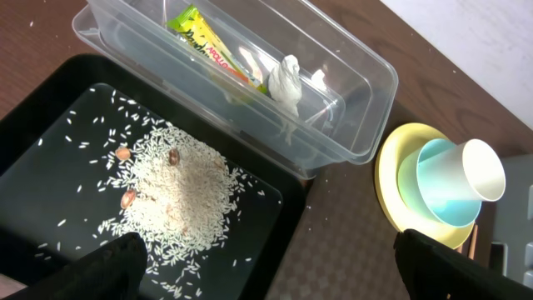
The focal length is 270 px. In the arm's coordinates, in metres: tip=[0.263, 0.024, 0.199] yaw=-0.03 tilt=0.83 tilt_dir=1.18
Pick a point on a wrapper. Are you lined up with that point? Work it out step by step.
Wrapper: at (208, 46)
Going straight down, the gripper lands at: (194, 237)
Gap right in the image ≈ -0.006 m, after correcting for the viewing angle (in raw pixels, the point is right of the landing spot)
Gap up in the image ≈ 0.218 m
Image right, in the arm's axes = (cos(yaw), sin(yaw)) = (cos(-0.03), sin(-0.03)) = (1.000, -0.030)
Image up, in the arm's axes = (-sin(yaw), cos(yaw)) = (0.030, 1.000)
Move = gap right * image right + gap up * image up = -0.006 * (1.000, -0.030) + 0.218 * (0.030, 1.000) = (0.001, 0.218) m
New position = tip + move = (0.263, 0.024) + (0.001, 0.218) = (0.264, 0.242) m
Length of the move = sqrt(0.001^2 + 0.218^2) = 0.218 m
Lined up (within 0.02 m)? 0.218 >= 0.02, so no
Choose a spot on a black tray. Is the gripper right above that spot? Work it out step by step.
Black tray: at (42, 125)
Going straight down, the gripper lands at: (194, 237)
Gap right in the image ≈ -0.150 m
Gap up in the image ≈ 0.100 m
Image right, in the arm's axes = (cos(yaw), sin(yaw)) = (cos(-0.03), sin(-0.03)) = (1.000, -0.030)
Image up, in the arm's axes = (-sin(yaw), cos(yaw)) = (0.030, 1.000)
Move = gap right * image right + gap up * image up = -0.150 * (1.000, -0.030) + 0.100 * (0.030, 1.000) = (-0.147, 0.105) m
New position = tip + move = (0.263, 0.024) + (-0.147, 0.105) = (0.116, 0.129) m
Length of the move = sqrt((-0.147)^2 + 0.105^2) = 0.181 m
Lined up (within 0.02 m)? 0.181 >= 0.02, so no
